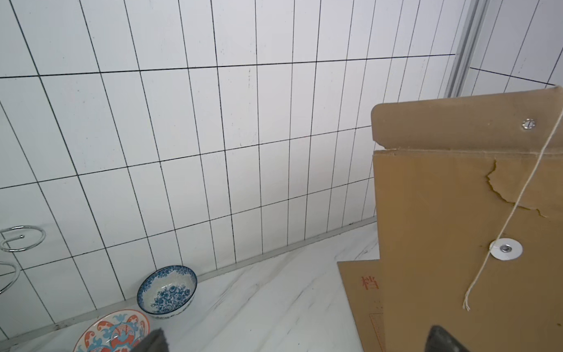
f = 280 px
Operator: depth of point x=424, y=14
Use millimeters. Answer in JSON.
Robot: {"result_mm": 645}
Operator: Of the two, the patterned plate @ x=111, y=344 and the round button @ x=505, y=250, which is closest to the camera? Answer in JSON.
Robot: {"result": "round button"}
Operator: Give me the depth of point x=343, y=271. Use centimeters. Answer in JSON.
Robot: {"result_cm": 69}
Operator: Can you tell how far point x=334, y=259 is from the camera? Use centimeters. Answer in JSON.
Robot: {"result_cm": 72}
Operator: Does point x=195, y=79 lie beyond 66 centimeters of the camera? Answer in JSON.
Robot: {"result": false}
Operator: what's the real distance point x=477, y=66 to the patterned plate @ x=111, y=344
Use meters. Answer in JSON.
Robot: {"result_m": 1.03}
